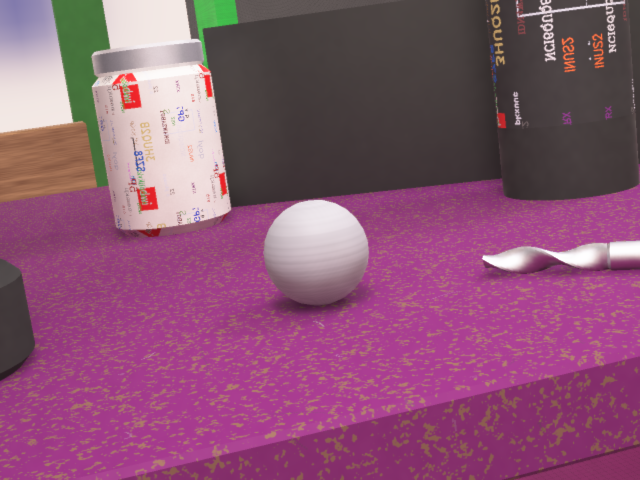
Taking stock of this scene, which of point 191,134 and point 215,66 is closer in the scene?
point 191,134

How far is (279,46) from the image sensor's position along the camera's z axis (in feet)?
2.020

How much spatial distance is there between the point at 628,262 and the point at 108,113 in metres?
0.324

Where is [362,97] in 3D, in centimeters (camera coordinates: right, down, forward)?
(2.8, -9.3, 61.5)

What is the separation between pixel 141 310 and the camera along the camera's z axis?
1.276ft

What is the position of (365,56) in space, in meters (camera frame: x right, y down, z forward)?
(0.029, -0.118, 0.609)

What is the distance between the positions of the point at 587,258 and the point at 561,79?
0.171 meters

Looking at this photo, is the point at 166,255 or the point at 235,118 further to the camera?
the point at 235,118

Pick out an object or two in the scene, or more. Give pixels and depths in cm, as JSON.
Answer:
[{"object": "jar", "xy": [160, 138], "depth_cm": 54.7}]

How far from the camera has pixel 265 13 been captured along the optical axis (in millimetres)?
5125

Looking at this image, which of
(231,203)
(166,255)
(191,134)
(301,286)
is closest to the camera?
(301,286)

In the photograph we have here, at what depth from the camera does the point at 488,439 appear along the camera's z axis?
258 mm

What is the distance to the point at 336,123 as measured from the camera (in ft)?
2.037

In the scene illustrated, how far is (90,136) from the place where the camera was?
3.366m

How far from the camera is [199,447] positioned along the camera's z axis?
0.239 meters

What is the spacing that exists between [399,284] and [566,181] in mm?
173

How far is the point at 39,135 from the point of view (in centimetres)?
210.8

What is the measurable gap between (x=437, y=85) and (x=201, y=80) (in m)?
0.153
